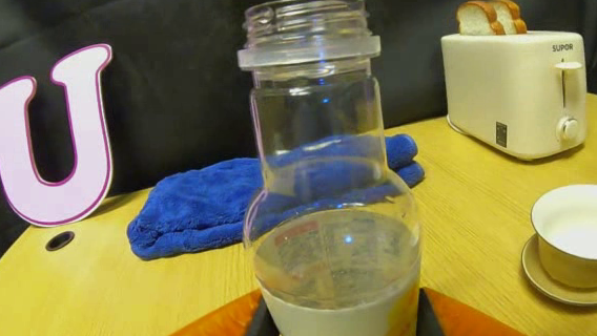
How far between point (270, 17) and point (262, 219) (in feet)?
0.209

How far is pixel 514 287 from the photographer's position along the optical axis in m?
0.170

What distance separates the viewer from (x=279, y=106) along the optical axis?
0.274ft

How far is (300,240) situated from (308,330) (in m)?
0.039

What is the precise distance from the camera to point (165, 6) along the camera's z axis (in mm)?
393

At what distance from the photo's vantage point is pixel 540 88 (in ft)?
0.886

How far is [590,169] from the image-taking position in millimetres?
264

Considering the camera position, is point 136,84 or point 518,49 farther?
point 136,84

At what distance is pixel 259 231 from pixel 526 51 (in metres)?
0.325

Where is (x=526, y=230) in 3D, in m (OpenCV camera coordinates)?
(0.176, 0.060, 0.217)

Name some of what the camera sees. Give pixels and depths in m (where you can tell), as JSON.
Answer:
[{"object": "blue towel", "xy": [207, 204], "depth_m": 0.326}, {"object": "uncapped water bottle", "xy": [331, 208]}]

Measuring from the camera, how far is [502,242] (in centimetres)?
21.4

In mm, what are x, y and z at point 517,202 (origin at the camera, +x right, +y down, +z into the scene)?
(195, 38, 256)

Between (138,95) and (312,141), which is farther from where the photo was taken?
(138,95)

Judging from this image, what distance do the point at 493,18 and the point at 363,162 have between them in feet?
1.212

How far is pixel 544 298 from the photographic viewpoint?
151 millimetres

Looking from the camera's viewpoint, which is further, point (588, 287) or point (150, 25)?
point (150, 25)

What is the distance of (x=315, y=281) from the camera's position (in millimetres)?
91
